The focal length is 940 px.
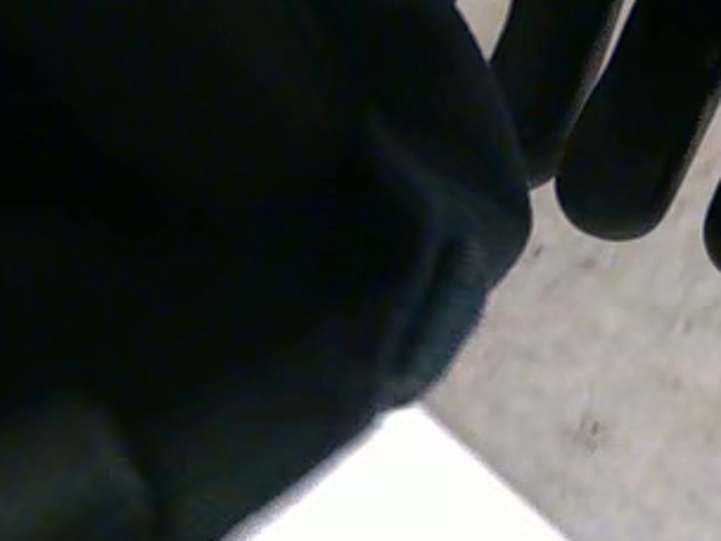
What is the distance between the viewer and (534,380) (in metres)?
0.682

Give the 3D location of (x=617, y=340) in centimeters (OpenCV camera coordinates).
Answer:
(18.4, 5.0, 65.1)

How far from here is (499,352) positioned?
0.695 m

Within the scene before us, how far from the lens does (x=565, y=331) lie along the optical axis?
0.670 m

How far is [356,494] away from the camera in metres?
0.599

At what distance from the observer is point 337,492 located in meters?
0.592

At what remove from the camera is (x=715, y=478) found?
0.620m

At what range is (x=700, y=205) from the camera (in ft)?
2.042

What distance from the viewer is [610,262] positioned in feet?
2.143

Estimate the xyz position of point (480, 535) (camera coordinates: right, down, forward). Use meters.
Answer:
(0.081, 0.176, 0.621)

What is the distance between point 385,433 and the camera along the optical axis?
2.175ft

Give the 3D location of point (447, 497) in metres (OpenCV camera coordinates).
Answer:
(0.060, 0.155, 0.638)
